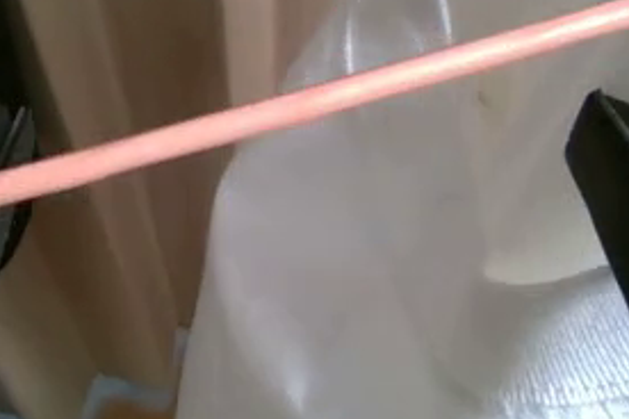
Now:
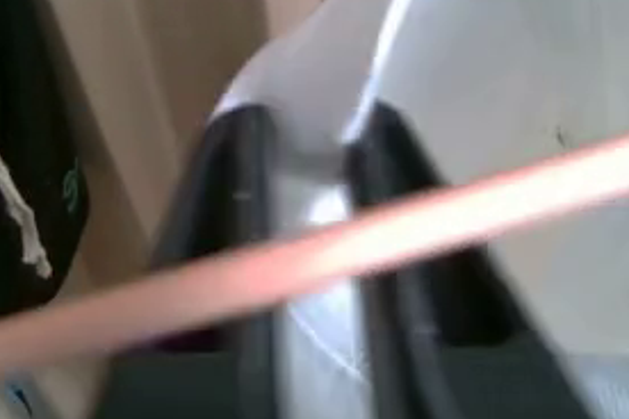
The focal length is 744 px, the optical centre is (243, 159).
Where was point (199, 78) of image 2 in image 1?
[154, 54]
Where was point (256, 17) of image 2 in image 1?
out of view
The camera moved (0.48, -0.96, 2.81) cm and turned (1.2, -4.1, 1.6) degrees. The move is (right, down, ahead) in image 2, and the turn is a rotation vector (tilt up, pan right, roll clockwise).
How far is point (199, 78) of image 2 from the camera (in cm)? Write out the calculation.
Match in image 1: (154, 54)
Lens distortion: small
Without the rotation = (154, 54) rotated by (-1.2, 4.1, -1.6) degrees = (205, 72)
Shift in x = 205 - 199 = 6 px, too small to triangulate
Estimated depth ~ 83.1 cm
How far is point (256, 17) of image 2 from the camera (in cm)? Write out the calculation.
Match in image 1: out of view, so can't triangulate
Estimated depth ~ 78.5 cm
